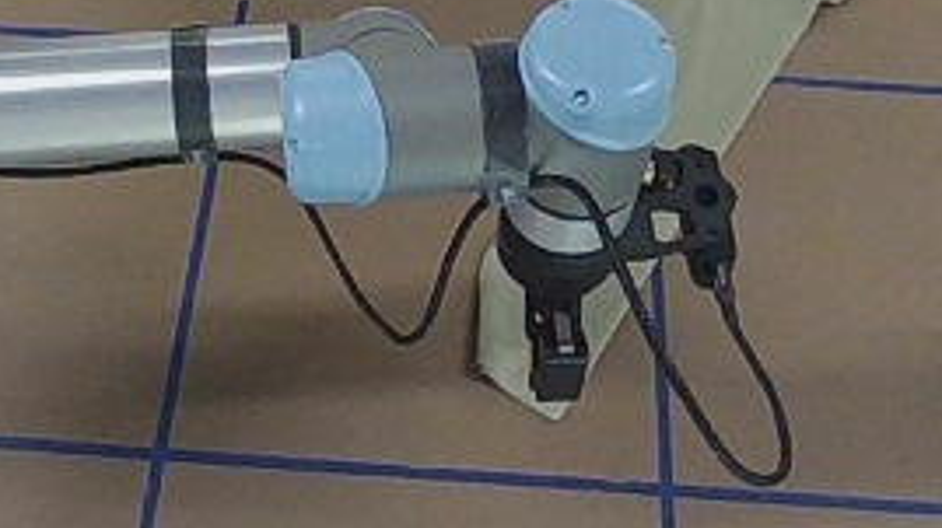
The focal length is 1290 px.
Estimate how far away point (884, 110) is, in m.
1.216
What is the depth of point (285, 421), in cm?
103.5
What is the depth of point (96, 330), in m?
1.082
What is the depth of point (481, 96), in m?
0.626
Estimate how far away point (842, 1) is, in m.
1.283
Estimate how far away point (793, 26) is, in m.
1.263
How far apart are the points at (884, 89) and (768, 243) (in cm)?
21.5
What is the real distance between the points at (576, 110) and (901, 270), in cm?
63.2
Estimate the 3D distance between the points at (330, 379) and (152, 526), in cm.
17.8
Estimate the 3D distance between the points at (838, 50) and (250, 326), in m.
0.623
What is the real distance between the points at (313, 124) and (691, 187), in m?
0.256
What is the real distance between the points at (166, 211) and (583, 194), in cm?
57.4
